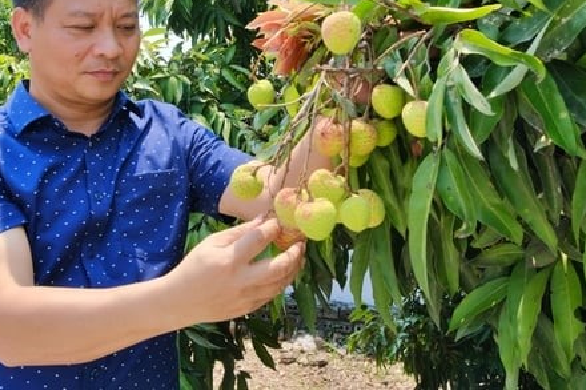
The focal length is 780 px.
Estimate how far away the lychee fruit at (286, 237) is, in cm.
85.3
